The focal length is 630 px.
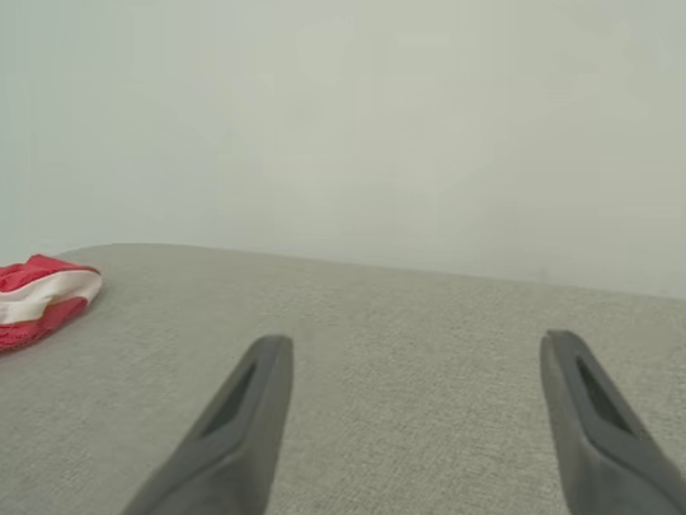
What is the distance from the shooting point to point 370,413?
0.884ft

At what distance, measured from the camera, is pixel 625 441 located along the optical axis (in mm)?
77

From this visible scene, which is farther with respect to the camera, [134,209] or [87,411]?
[134,209]

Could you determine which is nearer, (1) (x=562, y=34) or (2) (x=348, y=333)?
(2) (x=348, y=333)

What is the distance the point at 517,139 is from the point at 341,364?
281 mm

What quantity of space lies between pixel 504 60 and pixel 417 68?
77 millimetres

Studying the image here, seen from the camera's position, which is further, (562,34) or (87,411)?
(562,34)

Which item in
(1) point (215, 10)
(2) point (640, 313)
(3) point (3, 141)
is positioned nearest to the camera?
(2) point (640, 313)

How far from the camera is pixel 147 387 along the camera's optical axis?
1.087 ft

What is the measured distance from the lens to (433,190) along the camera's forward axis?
0.564 metres

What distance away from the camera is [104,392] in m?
0.336

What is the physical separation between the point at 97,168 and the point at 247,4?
0.325m

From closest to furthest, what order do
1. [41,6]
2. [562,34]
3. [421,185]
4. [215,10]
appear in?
[562,34]
[421,185]
[215,10]
[41,6]

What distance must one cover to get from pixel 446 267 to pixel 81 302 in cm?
30.6

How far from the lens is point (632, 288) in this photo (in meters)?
0.484

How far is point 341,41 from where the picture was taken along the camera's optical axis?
565 millimetres

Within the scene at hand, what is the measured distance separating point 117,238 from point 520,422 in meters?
0.717

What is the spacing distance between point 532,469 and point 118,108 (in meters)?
0.673

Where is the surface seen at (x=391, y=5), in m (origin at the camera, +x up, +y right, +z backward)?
(0.202, 0.042, -0.527)

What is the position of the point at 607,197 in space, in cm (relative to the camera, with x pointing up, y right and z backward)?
(4.9, 20.9, -47.4)

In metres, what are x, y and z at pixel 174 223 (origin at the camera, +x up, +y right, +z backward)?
(0.038, -0.195, -0.780)

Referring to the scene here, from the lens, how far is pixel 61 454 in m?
0.293

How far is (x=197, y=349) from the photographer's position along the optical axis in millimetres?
358
